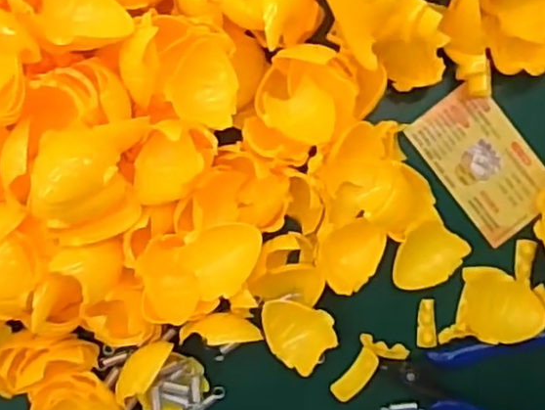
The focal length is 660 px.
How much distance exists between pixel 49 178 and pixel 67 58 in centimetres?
6.5

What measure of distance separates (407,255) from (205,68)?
6.12 inches

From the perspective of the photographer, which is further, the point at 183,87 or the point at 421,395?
the point at 421,395

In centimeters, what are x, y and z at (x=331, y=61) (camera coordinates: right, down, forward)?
(3.2, -7.9, 36.0)

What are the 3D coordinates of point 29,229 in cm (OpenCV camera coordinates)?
(-12.2, 1.2, 33.7)

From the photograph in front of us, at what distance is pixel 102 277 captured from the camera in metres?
0.355

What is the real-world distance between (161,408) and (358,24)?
0.796 feet

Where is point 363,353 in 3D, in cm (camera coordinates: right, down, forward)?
(5.4, 8.8, 39.0)

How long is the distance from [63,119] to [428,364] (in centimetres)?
24.6

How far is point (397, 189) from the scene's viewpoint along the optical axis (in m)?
0.366

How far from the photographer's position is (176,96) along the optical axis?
1.106 feet

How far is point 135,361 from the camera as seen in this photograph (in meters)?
0.373

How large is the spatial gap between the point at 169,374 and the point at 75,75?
177 millimetres

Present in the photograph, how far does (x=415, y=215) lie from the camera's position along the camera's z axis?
1.242ft

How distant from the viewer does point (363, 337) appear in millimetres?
394

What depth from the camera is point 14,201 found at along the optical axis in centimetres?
33.2

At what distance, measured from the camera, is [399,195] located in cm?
36.7

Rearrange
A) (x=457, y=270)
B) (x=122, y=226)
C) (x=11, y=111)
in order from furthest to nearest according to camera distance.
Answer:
(x=457, y=270) > (x=122, y=226) > (x=11, y=111)

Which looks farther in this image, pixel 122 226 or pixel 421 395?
pixel 421 395

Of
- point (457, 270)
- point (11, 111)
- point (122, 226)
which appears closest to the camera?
point (11, 111)

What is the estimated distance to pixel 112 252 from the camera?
0.359 metres

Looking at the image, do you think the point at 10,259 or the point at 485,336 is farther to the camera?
the point at 485,336

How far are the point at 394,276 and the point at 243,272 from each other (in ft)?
0.298
